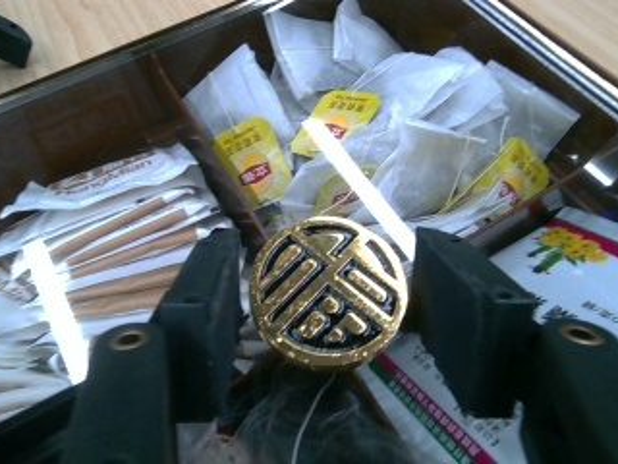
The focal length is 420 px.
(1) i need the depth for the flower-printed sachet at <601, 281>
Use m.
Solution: 0.131 m.
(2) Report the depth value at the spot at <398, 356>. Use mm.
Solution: 139 mm.
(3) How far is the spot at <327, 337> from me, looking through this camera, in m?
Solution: 0.074 m.
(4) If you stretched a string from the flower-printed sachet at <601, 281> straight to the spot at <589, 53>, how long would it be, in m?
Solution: 0.176 m.
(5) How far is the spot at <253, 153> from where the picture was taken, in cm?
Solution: 16.0 cm.
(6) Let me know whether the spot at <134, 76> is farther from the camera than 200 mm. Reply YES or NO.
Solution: NO.
